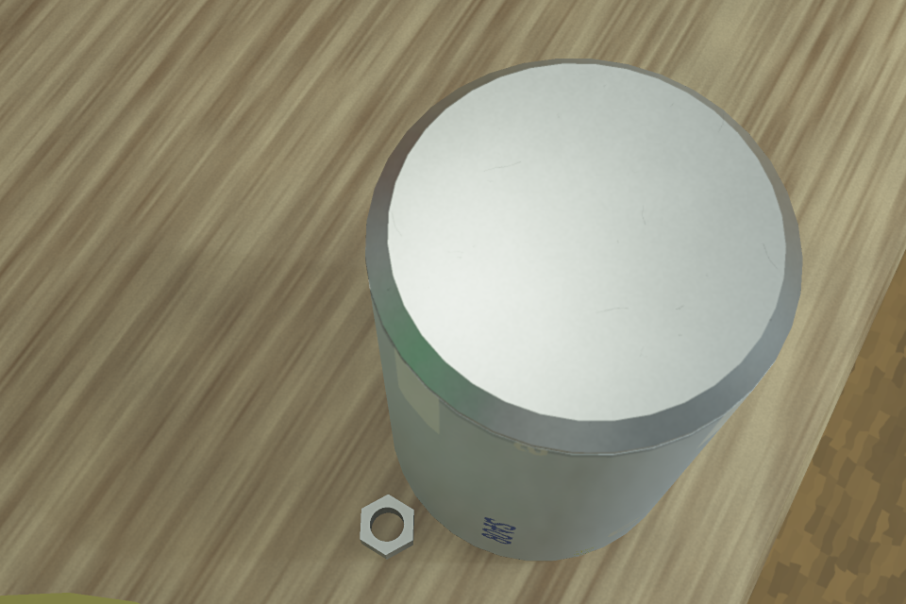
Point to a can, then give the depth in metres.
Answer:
(572, 297), 0.174 metres

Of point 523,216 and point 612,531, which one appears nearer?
point 523,216

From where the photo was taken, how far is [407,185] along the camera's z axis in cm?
18.2

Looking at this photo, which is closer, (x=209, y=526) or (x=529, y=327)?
(x=529, y=327)

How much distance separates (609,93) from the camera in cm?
18.9

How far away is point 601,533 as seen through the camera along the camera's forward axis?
24.0cm

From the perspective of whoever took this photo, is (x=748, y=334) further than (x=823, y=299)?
No

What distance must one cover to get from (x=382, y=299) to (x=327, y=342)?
0.375ft

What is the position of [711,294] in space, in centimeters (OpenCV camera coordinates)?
(4.2, -0.1, 17.5)

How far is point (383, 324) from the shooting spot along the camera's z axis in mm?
176

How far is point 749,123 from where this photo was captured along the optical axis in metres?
0.316

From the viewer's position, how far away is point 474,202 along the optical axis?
18.1 centimetres

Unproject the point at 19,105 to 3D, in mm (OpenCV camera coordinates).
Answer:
(-127, -58, 316)

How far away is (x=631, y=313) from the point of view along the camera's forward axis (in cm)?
17.3

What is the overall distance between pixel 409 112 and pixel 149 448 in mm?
120

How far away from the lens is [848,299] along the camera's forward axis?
0.966 feet

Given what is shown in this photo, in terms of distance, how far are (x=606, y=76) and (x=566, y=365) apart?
55mm

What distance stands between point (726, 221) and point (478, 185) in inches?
1.65
